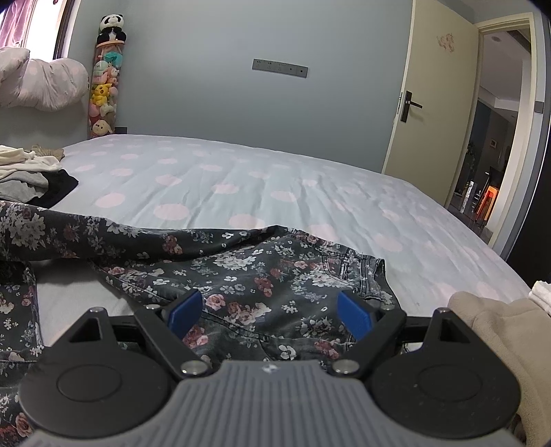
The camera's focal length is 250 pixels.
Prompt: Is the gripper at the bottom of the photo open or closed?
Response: The gripper is open.

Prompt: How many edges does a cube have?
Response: A cube has twelve edges.

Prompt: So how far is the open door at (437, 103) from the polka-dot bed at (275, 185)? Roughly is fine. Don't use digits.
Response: One thousand eight hundred forty-nine millimetres.

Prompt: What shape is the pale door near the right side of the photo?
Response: The door is rectangular.

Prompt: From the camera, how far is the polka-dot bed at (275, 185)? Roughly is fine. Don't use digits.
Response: Six hundred sixty-eight millimetres.

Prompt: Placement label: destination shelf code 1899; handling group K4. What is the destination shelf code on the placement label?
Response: The destination shelf code is 1899.

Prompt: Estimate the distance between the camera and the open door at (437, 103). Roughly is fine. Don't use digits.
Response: One thousand five hundred sixty-four millimetres.

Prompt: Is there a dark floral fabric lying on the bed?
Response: Yes, a dark fabric with a floral pattern is lying on the bed.

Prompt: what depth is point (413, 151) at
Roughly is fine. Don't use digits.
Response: One thousand seven hundred forty-five millimetres.

